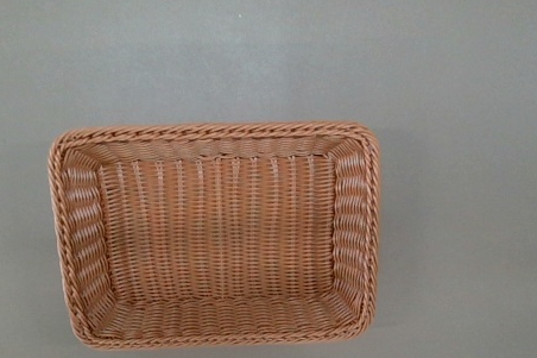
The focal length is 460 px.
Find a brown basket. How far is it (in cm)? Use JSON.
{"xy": [207, 234], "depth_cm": 54.9}
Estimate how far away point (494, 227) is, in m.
0.57
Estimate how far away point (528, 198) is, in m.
0.56
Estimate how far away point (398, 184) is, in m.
0.55
